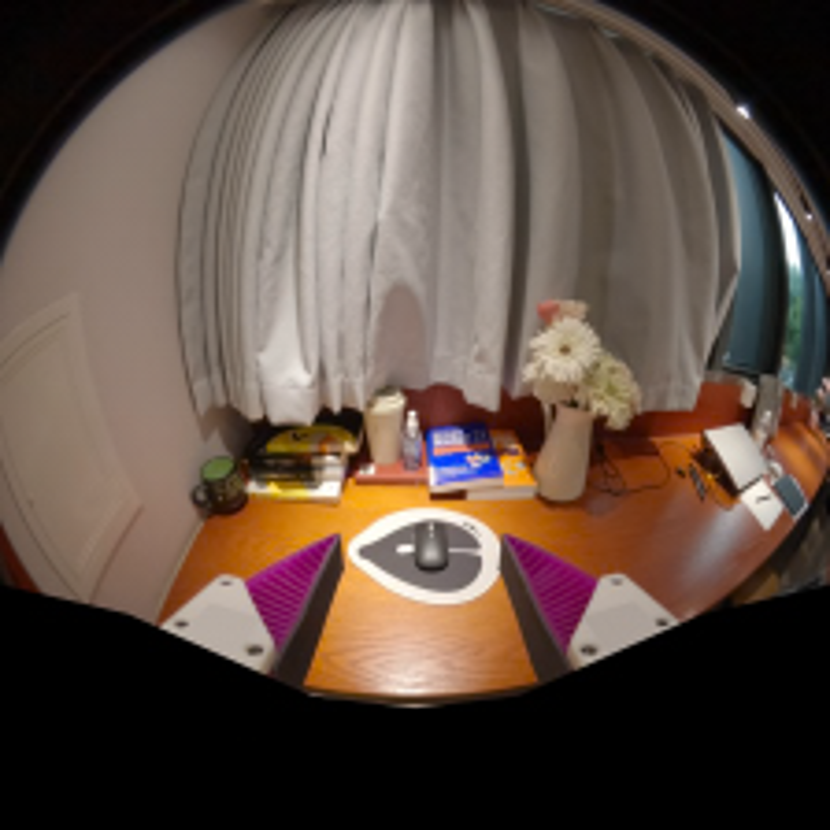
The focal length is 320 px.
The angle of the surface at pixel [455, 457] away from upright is 83 deg.
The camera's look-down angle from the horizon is 29 deg.
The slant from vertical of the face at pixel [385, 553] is 90 deg.
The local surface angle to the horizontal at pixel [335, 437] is 3 deg.
